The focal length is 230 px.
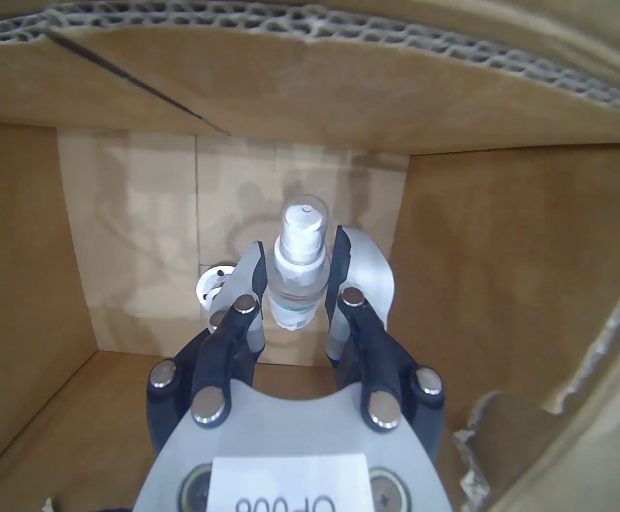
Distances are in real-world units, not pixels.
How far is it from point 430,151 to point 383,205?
0.190ft

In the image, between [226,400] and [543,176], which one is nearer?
[226,400]

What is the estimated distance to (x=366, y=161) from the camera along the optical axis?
188 mm

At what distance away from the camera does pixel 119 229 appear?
0.674 feet

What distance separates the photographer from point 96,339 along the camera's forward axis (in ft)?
0.78

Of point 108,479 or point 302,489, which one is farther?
point 108,479

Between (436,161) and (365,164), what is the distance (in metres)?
0.05

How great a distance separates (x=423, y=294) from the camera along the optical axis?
0.17m

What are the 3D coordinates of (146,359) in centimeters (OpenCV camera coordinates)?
(-16.1, 11.4, 24.0)

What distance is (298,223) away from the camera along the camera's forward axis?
0.11m

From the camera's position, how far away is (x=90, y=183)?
0.19 metres

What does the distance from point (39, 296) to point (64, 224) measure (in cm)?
6.5

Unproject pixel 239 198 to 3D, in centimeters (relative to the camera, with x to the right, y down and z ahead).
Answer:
(-5.2, -4.3, 19.7)

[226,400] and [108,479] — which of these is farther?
[108,479]

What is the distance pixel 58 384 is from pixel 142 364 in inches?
2.71

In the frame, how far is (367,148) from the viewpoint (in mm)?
173

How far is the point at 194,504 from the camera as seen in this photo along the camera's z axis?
0.144 feet

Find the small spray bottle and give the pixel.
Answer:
(295, 290)
